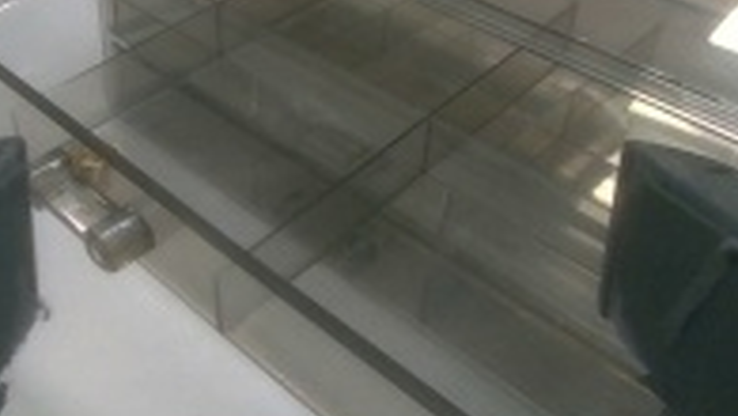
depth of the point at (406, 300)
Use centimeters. About 25.2 cm.
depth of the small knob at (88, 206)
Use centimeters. About 16.5 cm.
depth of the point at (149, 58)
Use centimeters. About 28.0 cm.
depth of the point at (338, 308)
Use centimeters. About 25.9 cm.
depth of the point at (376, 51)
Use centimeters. About 21.8 cm.
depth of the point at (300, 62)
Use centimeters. About 23.6 cm.
